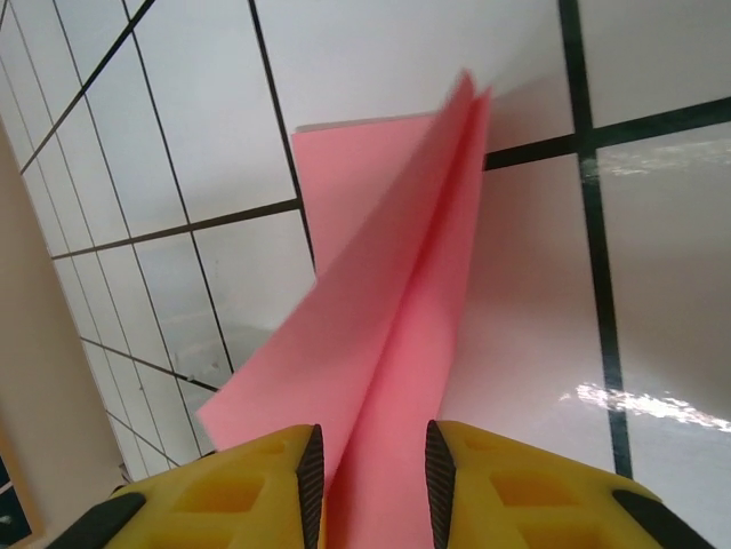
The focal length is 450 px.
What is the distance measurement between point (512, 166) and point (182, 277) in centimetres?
21.6

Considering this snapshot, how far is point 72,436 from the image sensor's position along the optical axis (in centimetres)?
58.4

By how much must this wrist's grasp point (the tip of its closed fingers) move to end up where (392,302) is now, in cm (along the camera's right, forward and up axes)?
(0.5, 2.9, 2.8)

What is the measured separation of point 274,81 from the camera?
155 millimetres

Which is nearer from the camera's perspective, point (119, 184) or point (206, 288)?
point (206, 288)

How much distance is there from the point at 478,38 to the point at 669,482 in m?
0.11

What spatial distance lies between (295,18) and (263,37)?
0.72 inches

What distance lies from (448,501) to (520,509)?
0.060 feet

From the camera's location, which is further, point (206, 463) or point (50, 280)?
point (50, 280)

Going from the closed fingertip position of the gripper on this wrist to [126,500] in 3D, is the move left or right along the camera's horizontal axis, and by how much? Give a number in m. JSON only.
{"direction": "left", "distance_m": 0.035}

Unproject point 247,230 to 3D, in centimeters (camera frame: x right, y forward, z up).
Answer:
(-5.1, 19.7, 2.1)

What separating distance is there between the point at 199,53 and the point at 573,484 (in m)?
0.20

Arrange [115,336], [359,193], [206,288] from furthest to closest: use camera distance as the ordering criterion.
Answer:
[115,336], [206,288], [359,193]

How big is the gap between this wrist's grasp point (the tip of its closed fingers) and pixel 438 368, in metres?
0.04

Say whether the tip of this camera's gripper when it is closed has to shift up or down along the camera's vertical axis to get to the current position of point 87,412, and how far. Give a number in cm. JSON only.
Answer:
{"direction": "down", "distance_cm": 14.2}

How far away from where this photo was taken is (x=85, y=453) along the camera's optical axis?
0.60 meters

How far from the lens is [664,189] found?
0.279 ft

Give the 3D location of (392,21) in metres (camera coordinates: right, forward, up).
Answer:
(0.007, 0.116, 0.067)

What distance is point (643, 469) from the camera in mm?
104

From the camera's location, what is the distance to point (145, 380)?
1.285ft

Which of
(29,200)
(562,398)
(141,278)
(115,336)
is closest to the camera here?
(562,398)

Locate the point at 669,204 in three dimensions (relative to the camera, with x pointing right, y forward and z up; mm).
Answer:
(58, 85, 14)

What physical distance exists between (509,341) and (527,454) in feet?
0.16

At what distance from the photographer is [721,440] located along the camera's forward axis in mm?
91

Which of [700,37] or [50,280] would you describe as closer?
[700,37]

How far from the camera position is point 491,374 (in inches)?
4.99

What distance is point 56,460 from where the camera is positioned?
0.57 meters
